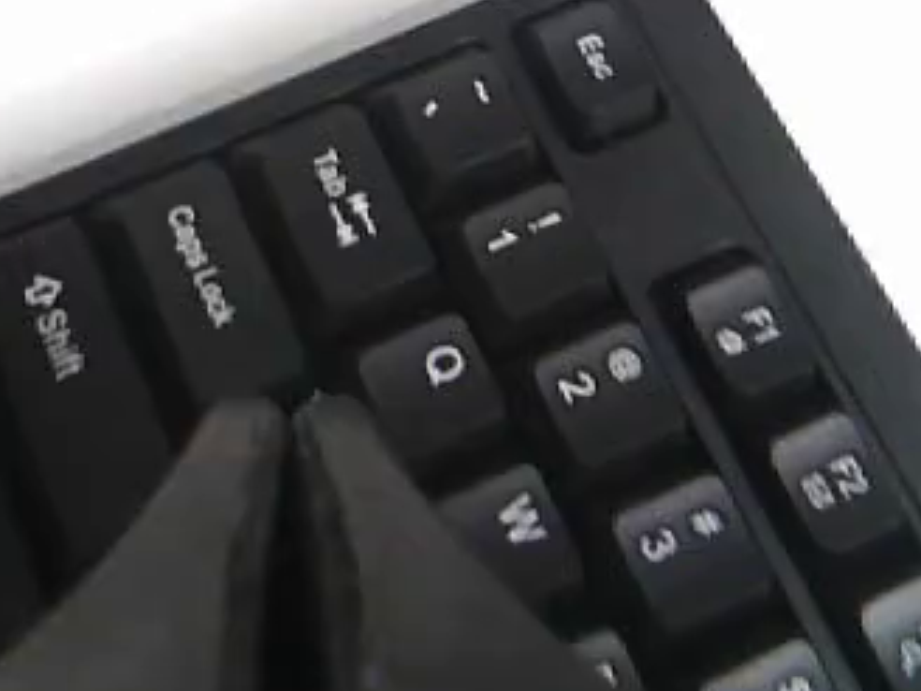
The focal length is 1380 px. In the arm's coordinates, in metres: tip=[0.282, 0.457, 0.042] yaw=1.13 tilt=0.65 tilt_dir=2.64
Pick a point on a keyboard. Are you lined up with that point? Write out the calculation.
Keyboard: pixel (534, 226)
Where the gripper would land, going straight down: (251, 576)
Error right in the picture: about 0.033 m
Error up in the picture: about 0.041 m
Picture right, in the arm's axes = (cos(yaw), sin(yaw)) = (cos(1.13), sin(1.13)) = (0.427, 0.904)
Picture up, in the arm's axes = (-sin(yaw), cos(yaw)) = (-0.904, 0.427)
Move = error right * picture right + error up * picture up = 0.033 * (0.427, 0.904) + 0.041 * (-0.904, 0.427) = (-0.023, 0.047) m
Target = tip + move = (0.282, 0.457) + (-0.023, 0.047) = (0.259, 0.504) m
Length of the move = sqrt((-0.023)^2 + 0.047^2) = 0.052 m
Lined up (within 0.02 m)? 0.052 >= 0.02, so no
